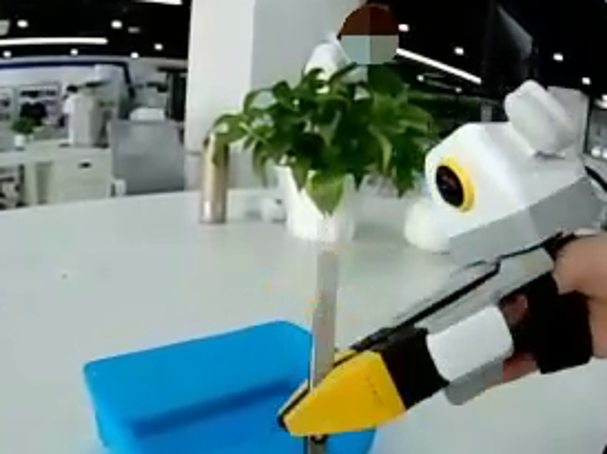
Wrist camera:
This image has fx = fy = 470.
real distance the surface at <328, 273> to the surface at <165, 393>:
18 centimetres
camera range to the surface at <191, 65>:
349 centimetres
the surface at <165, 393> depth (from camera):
30 centimetres
